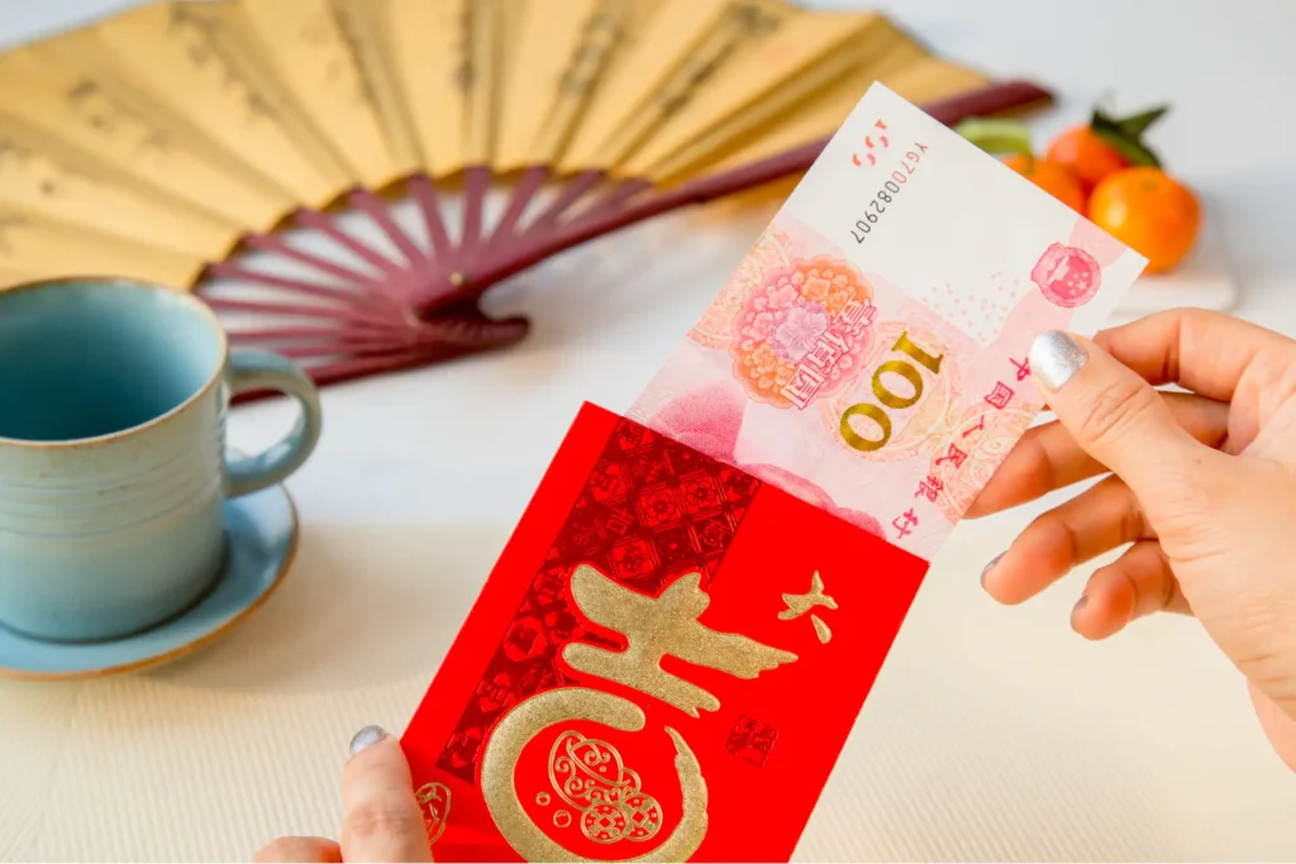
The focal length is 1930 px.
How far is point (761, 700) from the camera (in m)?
0.44
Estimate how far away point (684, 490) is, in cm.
45.0
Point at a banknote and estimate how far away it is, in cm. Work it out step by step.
Position in the image: (886, 325)
Edges: (735, 466), (1038, 190)
Size in the image = sqrt((1038 - 735)**2 + (466 - 190)**2) = 410 px
Actual size ~ 9.7 cm
Depth = focal length * actual size / size in the image = 1930 * 9.7 / 410 = 45.7 cm
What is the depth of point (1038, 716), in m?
0.49
